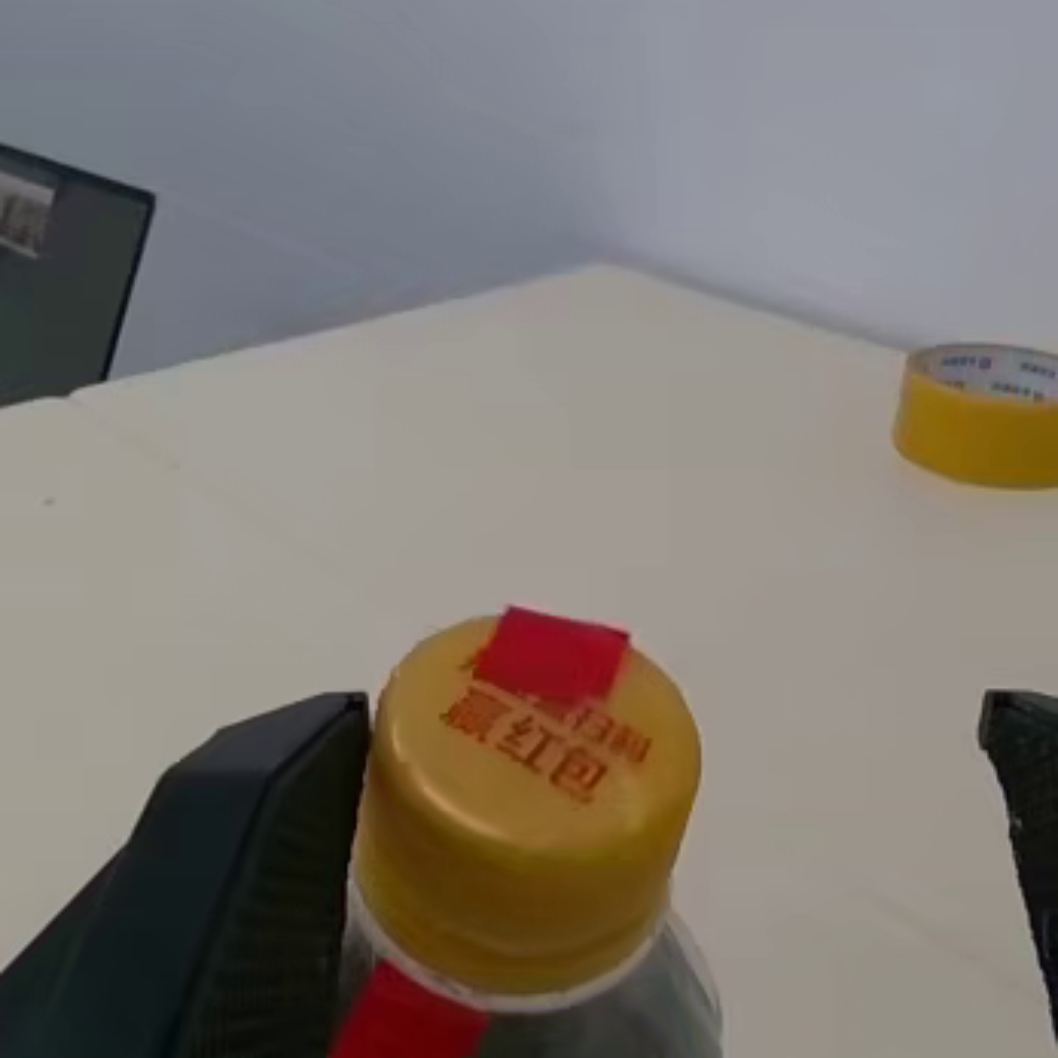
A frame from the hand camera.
To tow the yellow cap at column 519, row 836 farther from the laptop, which way should the robot drag it, left or right?
Right.
The arm nudges the yellow cap at column 519, row 836 directly toward the laptop. In which image direction does the yellow cap at column 519, row 836 move, left or right?
Left.
Does a band rising from the image's bottom edge touch the laptop before it touches the yellow cap at column 519, row 836?
No.
